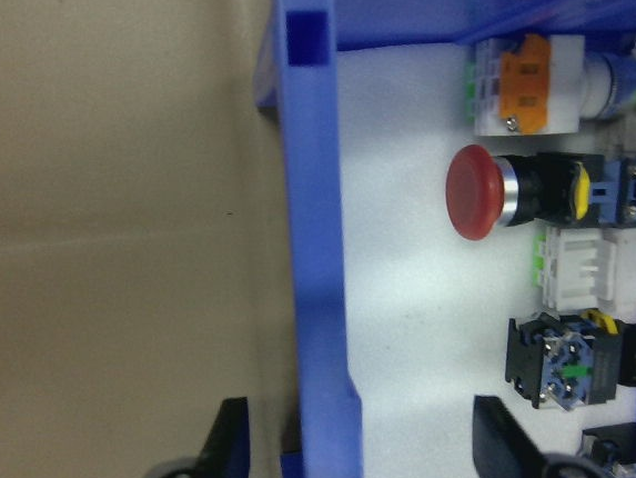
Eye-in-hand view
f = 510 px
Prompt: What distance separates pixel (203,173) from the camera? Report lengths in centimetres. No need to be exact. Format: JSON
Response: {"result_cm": 24}

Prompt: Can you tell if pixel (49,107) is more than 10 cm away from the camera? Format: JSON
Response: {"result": true}

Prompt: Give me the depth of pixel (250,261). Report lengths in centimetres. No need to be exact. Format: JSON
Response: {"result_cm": 25}

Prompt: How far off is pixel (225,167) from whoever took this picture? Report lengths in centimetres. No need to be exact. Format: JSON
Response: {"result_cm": 24}

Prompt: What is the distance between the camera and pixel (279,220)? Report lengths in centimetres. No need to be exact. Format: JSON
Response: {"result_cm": 24}

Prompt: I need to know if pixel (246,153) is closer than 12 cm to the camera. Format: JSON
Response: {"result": false}

